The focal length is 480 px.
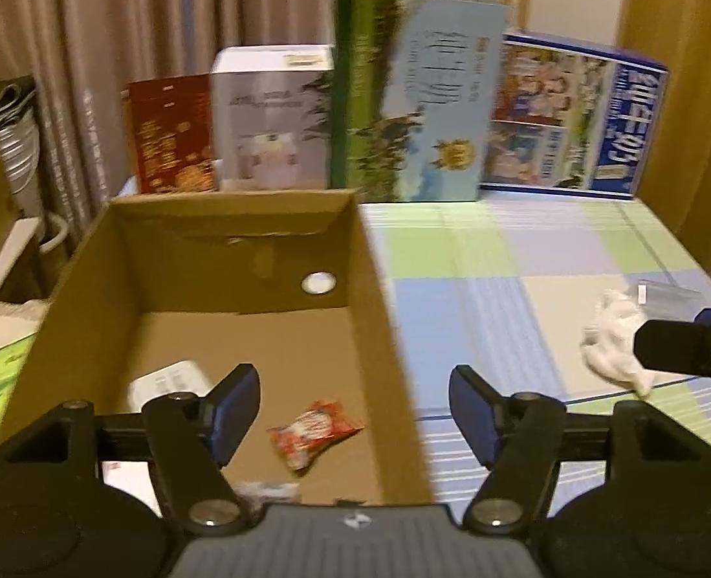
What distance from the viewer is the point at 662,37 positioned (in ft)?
1.967

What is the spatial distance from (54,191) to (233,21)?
83.7 cm

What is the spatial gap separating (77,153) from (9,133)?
329 mm

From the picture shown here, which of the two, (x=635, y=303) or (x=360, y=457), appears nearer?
(x=360, y=457)

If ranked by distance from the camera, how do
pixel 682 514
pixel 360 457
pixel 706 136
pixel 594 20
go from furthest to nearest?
pixel 706 136 → pixel 594 20 → pixel 360 457 → pixel 682 514

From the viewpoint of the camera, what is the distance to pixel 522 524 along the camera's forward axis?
5.9 cm

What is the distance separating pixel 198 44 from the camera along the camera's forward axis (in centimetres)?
122.5

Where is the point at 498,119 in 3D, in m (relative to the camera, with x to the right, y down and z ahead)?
(0.192, -0.225, 0.599)

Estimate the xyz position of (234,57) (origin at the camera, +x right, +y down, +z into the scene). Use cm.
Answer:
(-14.4, -27.0, 50.9)

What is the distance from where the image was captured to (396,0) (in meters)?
0.448

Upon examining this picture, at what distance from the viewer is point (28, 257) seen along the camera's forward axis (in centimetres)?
112.2

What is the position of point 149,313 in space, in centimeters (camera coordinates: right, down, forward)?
(-20.0, 2.6, 43.8)

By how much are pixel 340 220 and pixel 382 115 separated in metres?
0.211

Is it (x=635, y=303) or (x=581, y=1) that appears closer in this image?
(x=635, y=303)

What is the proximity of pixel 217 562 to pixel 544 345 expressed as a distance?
1.427 ft

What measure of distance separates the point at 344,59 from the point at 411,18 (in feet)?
0.288

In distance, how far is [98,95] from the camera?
128.8cm

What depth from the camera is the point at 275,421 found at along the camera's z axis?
1.186 feet

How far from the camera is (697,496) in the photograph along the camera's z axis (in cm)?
5.4

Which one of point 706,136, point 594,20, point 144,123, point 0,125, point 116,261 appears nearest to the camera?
point 116,261

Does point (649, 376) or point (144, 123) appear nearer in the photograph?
point (649, 376)

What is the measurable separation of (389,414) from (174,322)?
250 mm

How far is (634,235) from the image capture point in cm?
59.7
